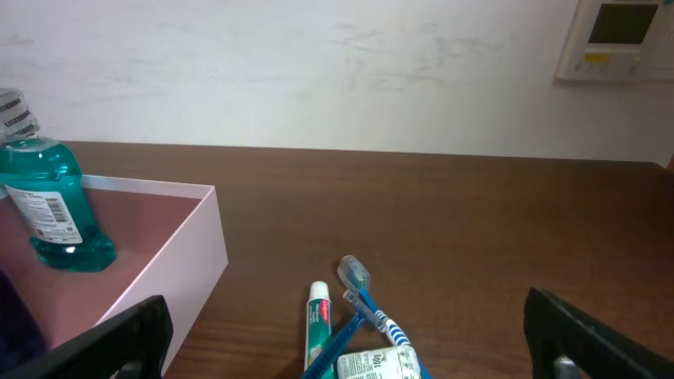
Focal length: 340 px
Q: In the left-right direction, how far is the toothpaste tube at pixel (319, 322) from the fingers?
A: 1.2 centimeters to the left
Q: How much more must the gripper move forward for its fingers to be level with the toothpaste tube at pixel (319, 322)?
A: 12.8 centimeters
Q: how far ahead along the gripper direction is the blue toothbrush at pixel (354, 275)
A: 18.4 centimeters
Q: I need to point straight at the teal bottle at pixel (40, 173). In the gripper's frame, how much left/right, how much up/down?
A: 24.2 centimeters to the left, 3.3 centimeters down
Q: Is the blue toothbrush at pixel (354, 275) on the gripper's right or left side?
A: right
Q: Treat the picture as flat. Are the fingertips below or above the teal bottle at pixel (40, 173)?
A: below
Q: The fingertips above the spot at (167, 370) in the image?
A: yes
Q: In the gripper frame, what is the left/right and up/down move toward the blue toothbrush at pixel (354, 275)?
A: 1.8 centimeters to the right, 13.4 centimeters down
